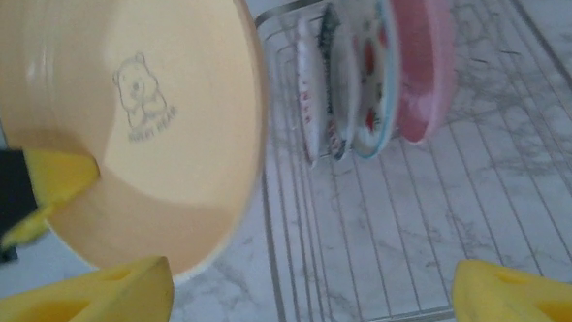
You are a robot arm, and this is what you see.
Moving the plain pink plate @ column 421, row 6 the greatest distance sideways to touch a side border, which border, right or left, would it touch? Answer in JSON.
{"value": "left"}
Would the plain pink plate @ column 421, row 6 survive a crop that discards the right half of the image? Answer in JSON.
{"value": "no"}
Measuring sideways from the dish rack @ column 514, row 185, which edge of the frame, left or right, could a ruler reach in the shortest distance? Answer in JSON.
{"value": "right"}
